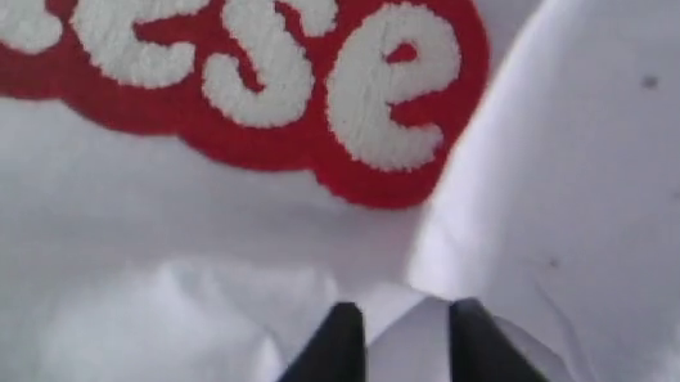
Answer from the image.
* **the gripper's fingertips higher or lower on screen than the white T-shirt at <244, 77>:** Lower
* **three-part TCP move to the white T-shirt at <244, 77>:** Left 0.045m; up 0.036m; forward 0.075m
